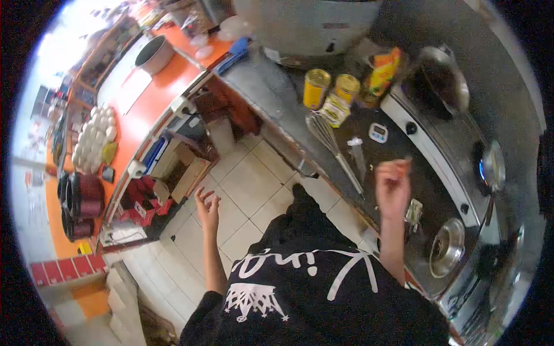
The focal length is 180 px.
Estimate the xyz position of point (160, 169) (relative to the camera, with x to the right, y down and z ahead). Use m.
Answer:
(-0.914, -0.038, 1.117)

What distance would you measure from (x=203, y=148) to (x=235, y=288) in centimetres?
115.9

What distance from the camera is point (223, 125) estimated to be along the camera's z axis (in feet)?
4.10

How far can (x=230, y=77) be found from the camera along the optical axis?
26.88 inches

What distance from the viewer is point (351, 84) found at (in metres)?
0.43

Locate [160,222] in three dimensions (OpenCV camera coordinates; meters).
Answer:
(-1.135, 0.463, 1.348)

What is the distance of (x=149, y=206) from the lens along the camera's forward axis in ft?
3.82

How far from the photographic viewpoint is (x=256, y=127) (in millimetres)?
1318

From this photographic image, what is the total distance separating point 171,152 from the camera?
1127mm

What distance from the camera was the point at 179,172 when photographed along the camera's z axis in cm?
117.6

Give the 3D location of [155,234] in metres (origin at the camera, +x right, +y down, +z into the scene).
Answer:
(-1.313, 0.637, 1.431)

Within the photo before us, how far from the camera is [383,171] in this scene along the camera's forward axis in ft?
1.02

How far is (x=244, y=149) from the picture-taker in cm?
138.7
